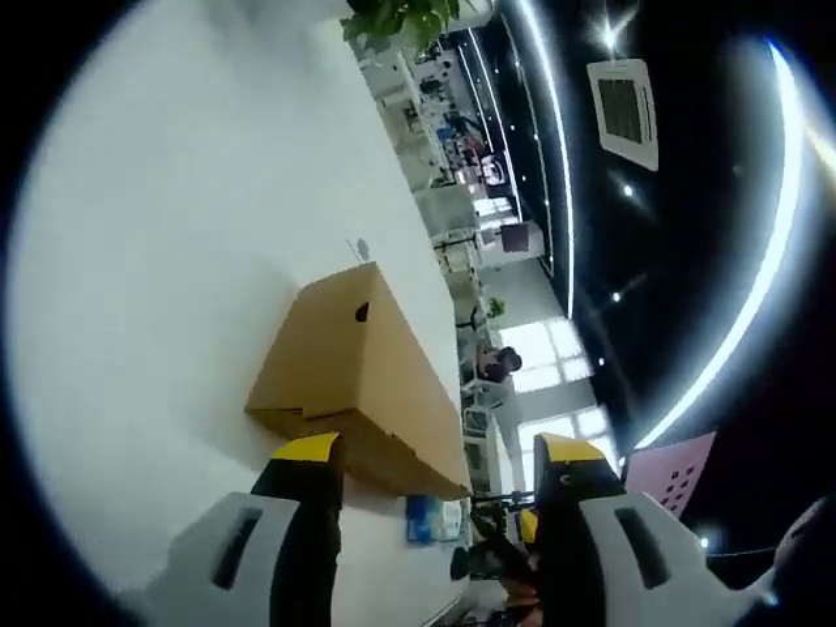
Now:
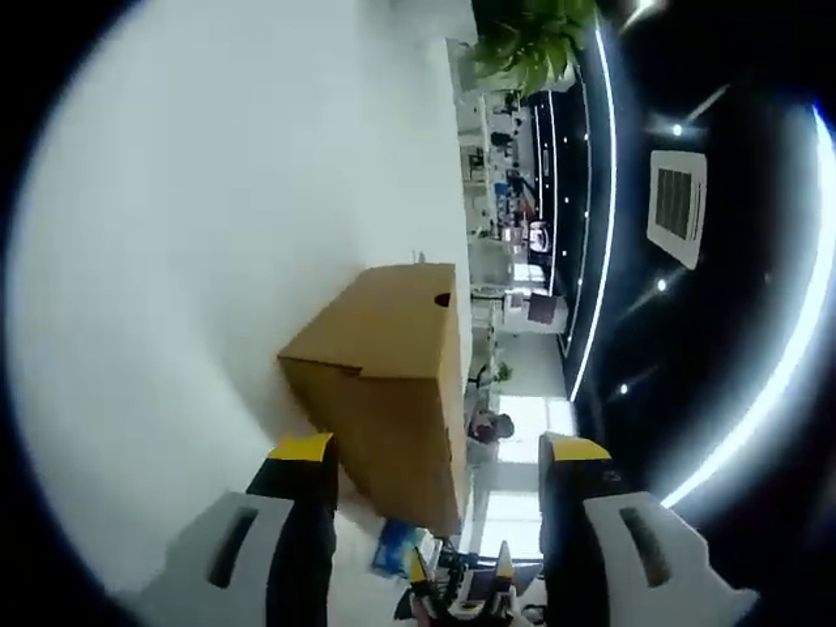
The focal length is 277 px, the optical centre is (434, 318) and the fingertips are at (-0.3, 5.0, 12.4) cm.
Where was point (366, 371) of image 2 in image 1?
[306, 411]
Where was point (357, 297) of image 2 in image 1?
[291, 332]
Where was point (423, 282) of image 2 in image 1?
[343, 298]
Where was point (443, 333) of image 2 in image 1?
[364, 352]
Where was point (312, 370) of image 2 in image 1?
[273, 413]
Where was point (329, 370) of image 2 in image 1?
[285, 412]
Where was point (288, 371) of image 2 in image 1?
[257, 417]
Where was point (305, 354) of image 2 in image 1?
[260, 405]
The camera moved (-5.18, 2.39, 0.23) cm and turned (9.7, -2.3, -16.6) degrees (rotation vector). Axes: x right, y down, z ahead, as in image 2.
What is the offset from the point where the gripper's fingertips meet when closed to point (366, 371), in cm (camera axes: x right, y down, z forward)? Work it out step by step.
In image 1: (306, 411)
Lens distortion: too large to triangulate
Depth ≈ 14.4 cm
Right of the camera ≈ -3.6 cm
Down from the camera ≈ 2.9 cm
From the fingertips = (right, down, depth) − fingertips = (-3.6, 2.9, 14.4) − (-0.3, 5.0, 12.4) = (-3.3, -2.1, 2.0) cm
If I closed now, would that point be between the fingertips? no
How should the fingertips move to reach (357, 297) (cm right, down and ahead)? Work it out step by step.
In image 1: (291, 332)
Lens distortion: too large to triangulate
Depth ≈ 22.5 cm
Right of the camera ≈ -6.4 cm
Down from the camera ≈ -1.8 cm
From the fingertips = (right, down, depth) − fingertips = (-6.4, -1.8, 22.5) − (-0.3, 5.0, 12.4) = (-6.1, -6.8, 10.1) cm
If I closed now, would that point be between the fingertips? no
